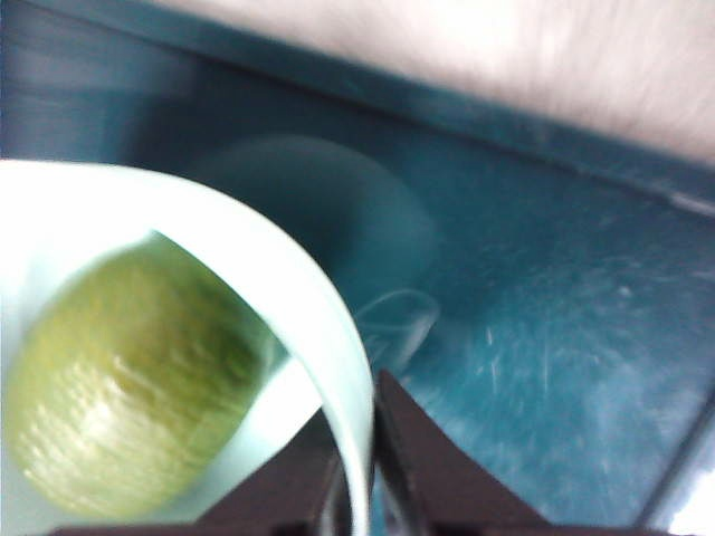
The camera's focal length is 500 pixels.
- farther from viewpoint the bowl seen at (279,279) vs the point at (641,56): the point at (641,56)
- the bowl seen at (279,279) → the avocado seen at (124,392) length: 4.0 centimeters
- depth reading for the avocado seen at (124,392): 10.4 centimeters
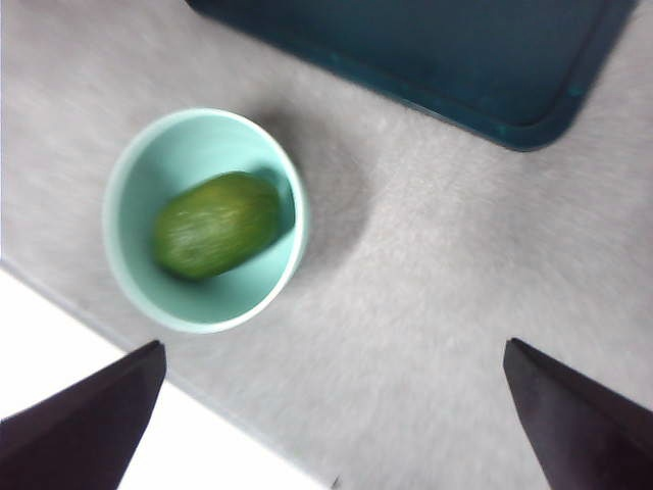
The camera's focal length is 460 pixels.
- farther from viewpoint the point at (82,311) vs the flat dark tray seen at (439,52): the point at (82,311)
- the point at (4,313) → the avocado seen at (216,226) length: 23.2 centimeters
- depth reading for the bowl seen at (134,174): 26.9 centimeters
